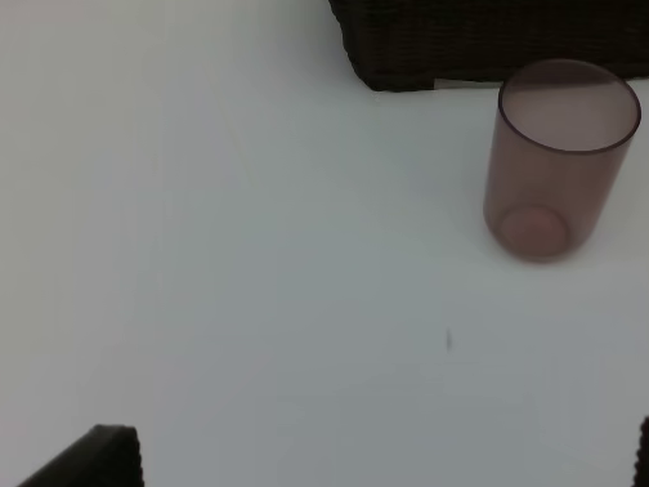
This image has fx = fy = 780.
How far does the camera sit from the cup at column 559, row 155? approximately 14.5 in
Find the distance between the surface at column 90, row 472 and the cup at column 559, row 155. approximately 12.2 in
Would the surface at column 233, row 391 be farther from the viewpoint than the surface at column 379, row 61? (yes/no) no
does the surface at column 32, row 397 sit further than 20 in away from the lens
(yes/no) no
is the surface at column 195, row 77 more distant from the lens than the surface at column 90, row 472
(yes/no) yes
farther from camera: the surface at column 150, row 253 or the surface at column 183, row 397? the surface at column 150, row 253
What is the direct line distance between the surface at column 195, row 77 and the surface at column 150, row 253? approximately 6.3 in
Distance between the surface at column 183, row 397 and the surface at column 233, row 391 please approximately 1.0 in
